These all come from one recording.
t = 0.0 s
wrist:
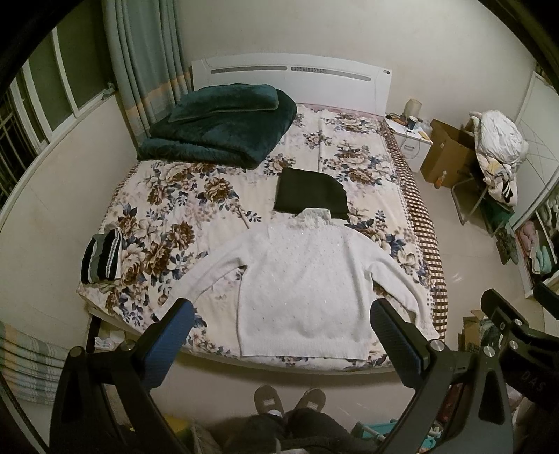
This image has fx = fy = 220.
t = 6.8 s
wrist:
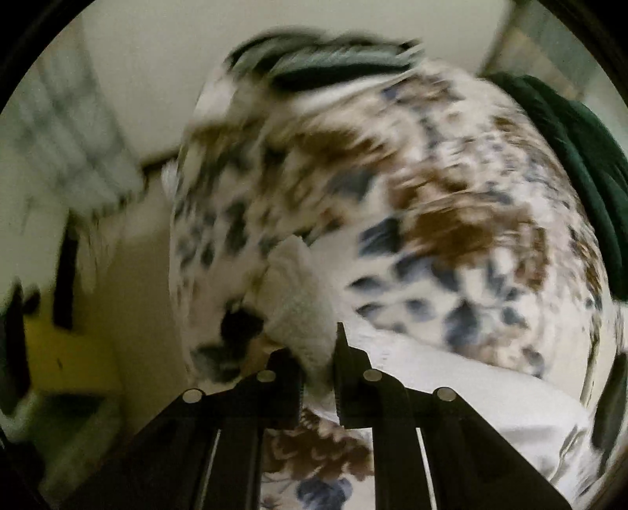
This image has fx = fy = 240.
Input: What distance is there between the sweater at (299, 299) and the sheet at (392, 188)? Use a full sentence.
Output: Measured in 3D, the distance from the sweater at (299, 299) to the sheet at (392, 188) is 15cm.
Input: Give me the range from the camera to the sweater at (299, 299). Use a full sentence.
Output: The camera sees the sweater at (299, 299) at a depth of 12cm.
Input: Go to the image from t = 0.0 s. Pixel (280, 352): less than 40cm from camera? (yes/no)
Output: no
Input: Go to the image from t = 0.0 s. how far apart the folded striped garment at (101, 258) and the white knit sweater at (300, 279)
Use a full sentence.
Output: The folded striped garment at (101, 258) and the white knit sweater at (300, 279) are 81cm apart.
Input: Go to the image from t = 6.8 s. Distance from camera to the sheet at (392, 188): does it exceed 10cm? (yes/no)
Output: yes
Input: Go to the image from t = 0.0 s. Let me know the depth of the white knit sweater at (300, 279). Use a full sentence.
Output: The depth of the white knit sweater at (300, 279) is 71cm.
